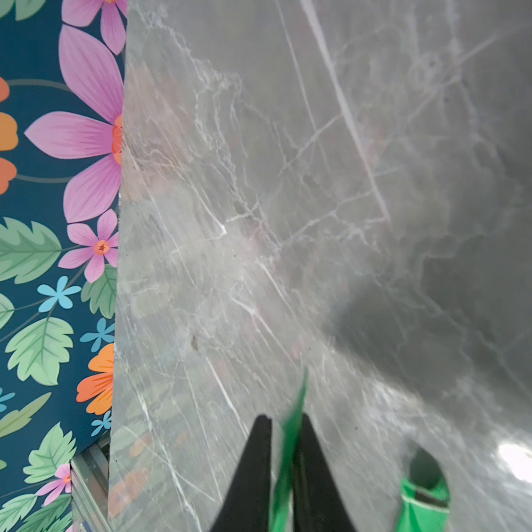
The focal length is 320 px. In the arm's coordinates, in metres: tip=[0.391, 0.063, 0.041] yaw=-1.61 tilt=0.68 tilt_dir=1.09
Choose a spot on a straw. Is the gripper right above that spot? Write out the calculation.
Straw: pixel (299, 396)
Where the gripper would land: (326, 387)
Error right in the picture ~ -0.013 m
Error up in the picture ~ -0.009 m
Picture right, in the arm's axes = (cos(yaw), sin(yaw)) = (cos(-1.61), sin(-1.61)) = (-0.039, -0.999)
Picture up, in the arm's axes = (-sin(yaw), cos(yaw)) = (0.999, -0.039)
Move = error right * picture right + error up * picture up = -0.013 * (-0.039, -0.999) + (-0.009) * (0.999, -0.039) = (-0.008, 0.013) m
Goal = tip + move = (0.391, 0.063) + (-0.008, 0.013) = (0.383, 0.076) m
Length of the move = sqrt((-0.008)**2 + 0.013**2) = 0.015 m
Lined up (within 0.02 m)? 0.015 < 0.02, so yes
